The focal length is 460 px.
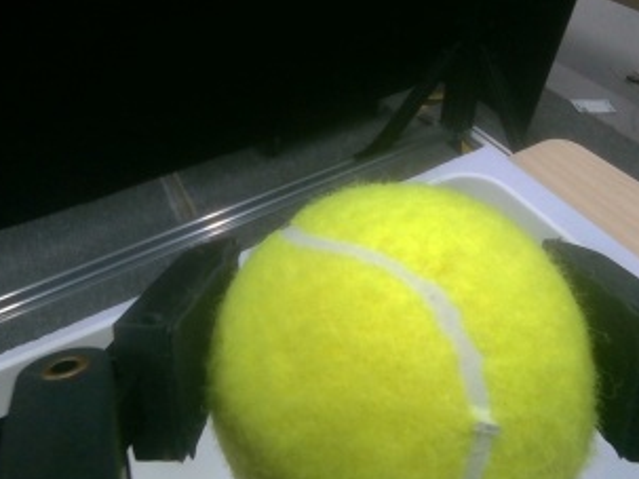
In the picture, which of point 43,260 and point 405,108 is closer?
point 43,260

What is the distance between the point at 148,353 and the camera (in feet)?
0.22

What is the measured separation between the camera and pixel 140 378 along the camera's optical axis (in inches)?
2.68

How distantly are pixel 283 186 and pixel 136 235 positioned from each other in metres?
0.41

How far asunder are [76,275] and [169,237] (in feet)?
0.75

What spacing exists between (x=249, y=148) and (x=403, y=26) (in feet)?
1.86

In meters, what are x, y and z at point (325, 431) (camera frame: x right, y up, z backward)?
(0.001, -0.025, -0.060)

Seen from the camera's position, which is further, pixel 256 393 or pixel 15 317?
pixel 15 317

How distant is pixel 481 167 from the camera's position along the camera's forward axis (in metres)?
0.36

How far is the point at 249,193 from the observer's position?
129.4 cm

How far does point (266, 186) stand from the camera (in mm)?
1309

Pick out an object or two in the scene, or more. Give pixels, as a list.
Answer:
- yellow tennis ball (403, 349)

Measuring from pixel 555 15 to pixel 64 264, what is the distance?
1.30m

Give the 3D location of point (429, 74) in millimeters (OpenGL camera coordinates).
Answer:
(308, 460, -1259)

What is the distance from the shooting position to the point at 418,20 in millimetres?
1214

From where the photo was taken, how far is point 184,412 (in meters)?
0.07

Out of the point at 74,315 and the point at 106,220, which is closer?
the point at 74,315

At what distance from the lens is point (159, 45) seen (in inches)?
38.36
